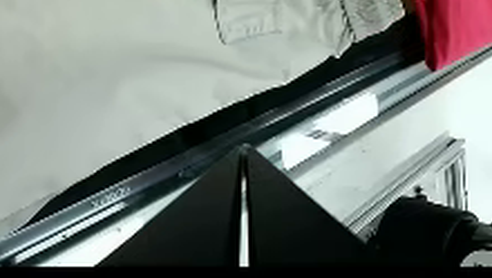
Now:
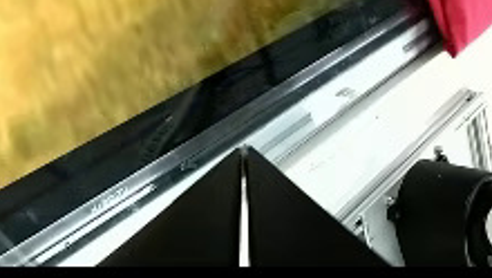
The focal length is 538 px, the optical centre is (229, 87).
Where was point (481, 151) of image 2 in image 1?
[457, 195]
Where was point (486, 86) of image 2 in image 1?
[468, 133]
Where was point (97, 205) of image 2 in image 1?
[98, 201]
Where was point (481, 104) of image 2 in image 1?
[460, 151]
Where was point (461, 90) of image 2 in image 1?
[443, 135]
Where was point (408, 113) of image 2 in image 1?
[392, 150]
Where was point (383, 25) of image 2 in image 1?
[375, 64]
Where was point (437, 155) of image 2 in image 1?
[417, 194]
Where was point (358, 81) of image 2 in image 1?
[349, 114]
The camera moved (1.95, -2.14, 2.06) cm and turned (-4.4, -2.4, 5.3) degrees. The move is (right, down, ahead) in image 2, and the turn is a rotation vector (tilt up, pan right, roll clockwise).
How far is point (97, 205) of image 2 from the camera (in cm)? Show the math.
Match in image 1: (98, 201)
Lens distortion: small
Without the rotation = (98, 201) rotated by (4.4, 2.4, -5.3) degrees = (132, 168)
Parallax in y = 168 - 205 = -37 px
Pixels from centre = 168 - 87 = 81 px
Depth = (focal length · move down - pixels from centre · move ahead) / parallax = (538 · (-2.14) - 81 · 2.06) / (-37) = (-1151.32 - 166.86) / (-37) = -1318.18 / (-37) = 35.6 cm
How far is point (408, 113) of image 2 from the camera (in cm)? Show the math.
Match in image 1: (392, 150)
Lens distortion: small
Without the rotation = (392, 150) rotated by (4.4, 2.4, -5.3) degrees = (419, 93)
Parallax in y = 93 - 113 = -20 px
Pixels from centre = 93 - 87 = 6 px
Depth = (focal length · move down - pixels from centre · move ahead) / parallax = (538 · (-2.14) - 6 · 2.06) / (-20) = (-1151.32 - 12.36) / (-20) = -1163.68 / (-20) = 58.2 cm
